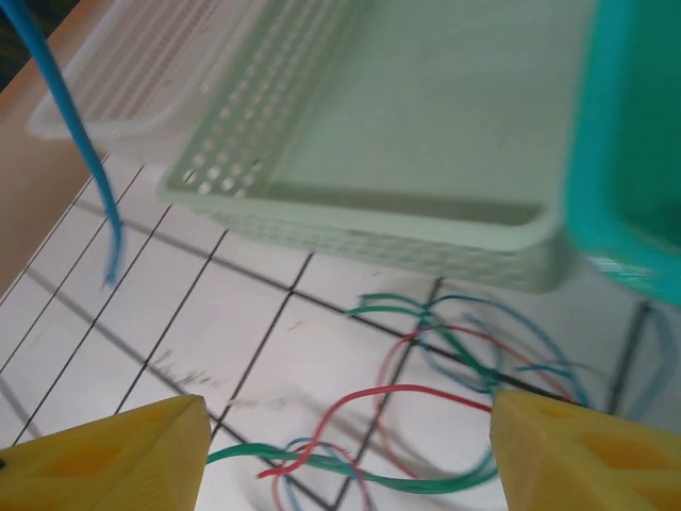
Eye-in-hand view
What is the depth of the pale green basket at x=386, y=132 relative to the teal basket at x=625, y=172, as seen from the camera: closer or farther?
farther
Going by the photo, to move the teal basket at x=625, y=172 to where the pale green basket at x=386, y=132 is, would you go right or left?
left
